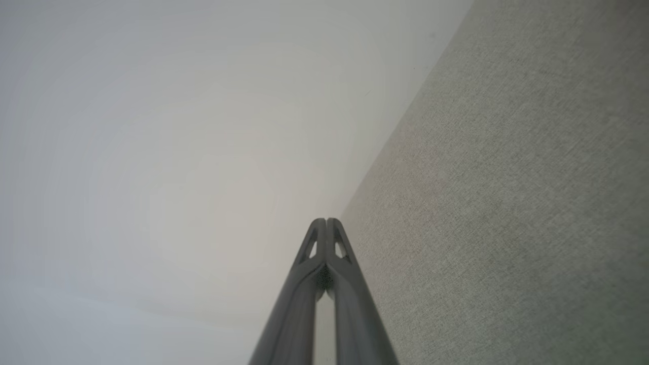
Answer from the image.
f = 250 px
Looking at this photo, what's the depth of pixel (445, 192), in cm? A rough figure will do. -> 21 cm.
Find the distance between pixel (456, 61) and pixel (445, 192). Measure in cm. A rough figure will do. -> 15 cm.
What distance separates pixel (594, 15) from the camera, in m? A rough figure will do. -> 0.13 m.
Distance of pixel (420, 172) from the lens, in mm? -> 250 mm.
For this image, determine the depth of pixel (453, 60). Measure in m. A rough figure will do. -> 0.27 m.
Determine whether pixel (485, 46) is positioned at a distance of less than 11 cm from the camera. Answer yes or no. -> No.
